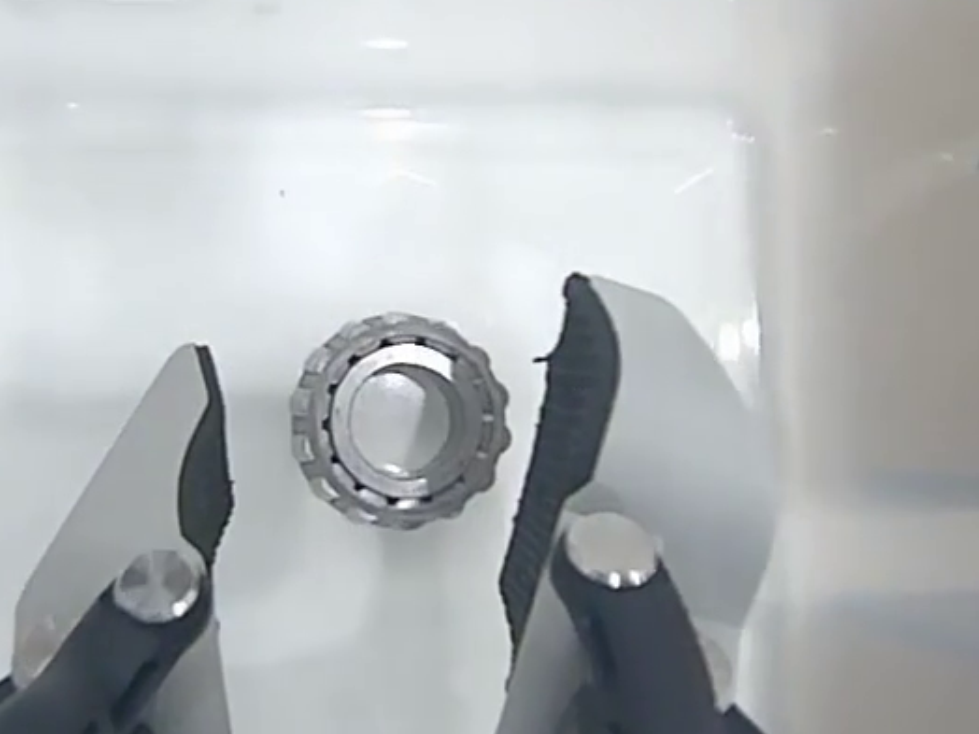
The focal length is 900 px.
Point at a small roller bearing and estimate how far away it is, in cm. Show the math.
Position in the image: (398, 445)
Edges: (401, 314), (401, 529)
Apparent size = 529 - 314 = 215 px
Physical size ≈ 3.7 cm
Distance from the camera = focal length * physical size / apparent size = 900 * 3.7 / 215 = 15.5 cm
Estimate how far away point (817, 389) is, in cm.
15.7
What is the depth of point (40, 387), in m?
0.162
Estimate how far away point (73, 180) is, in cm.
16.4
